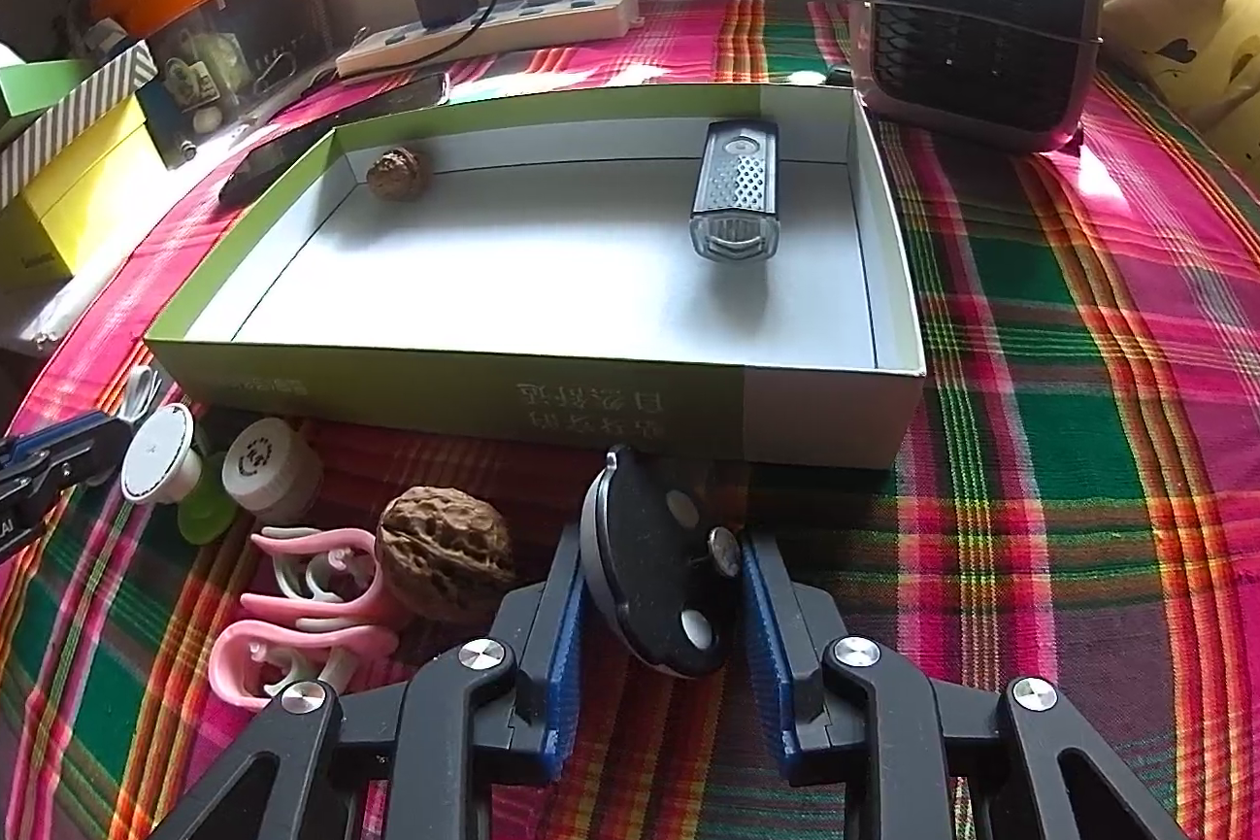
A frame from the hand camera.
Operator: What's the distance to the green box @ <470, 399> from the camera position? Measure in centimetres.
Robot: 14.0 cm or so.
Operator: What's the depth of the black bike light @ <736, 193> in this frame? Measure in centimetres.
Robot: Looks like 17.8 cm.
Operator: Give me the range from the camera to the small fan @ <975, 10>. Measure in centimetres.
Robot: Depth: 18.9 cm.
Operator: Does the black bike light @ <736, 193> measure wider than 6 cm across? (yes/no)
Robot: No
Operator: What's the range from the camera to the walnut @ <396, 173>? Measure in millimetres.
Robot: Around 228 mm.
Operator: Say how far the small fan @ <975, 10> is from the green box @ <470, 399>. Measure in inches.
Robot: Close to 9.7 in.
